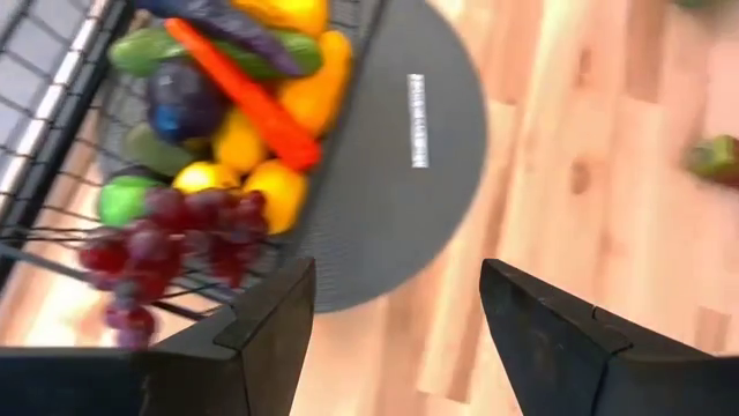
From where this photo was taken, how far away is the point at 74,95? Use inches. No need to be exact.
14 in.
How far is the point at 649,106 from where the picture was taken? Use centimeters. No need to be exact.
38 cm.
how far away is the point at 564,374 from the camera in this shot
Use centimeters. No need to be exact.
7 cm.
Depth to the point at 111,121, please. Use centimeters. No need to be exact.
35 cm.
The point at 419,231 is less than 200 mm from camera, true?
No.
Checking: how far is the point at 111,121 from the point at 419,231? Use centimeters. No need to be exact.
31 cm.
